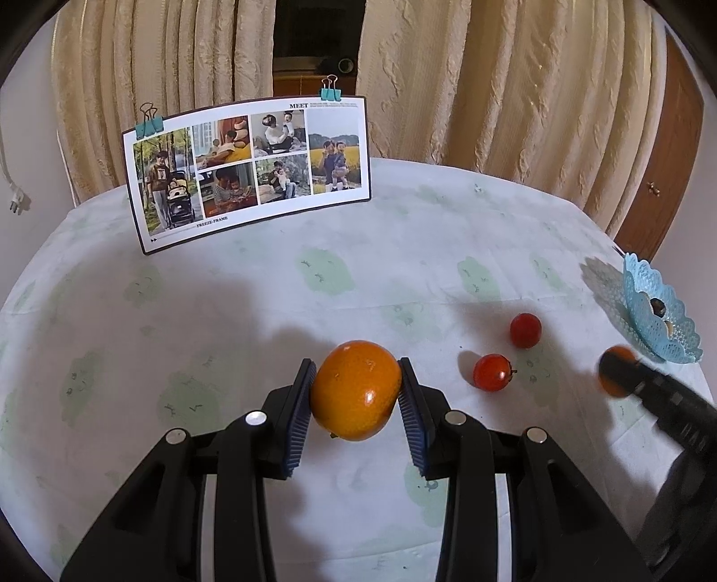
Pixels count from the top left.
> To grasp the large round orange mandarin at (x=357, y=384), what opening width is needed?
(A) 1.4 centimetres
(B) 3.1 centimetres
B
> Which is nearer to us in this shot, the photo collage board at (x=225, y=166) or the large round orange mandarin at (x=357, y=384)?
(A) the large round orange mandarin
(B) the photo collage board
A
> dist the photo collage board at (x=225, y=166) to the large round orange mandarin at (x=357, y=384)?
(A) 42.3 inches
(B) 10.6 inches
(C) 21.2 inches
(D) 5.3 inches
B
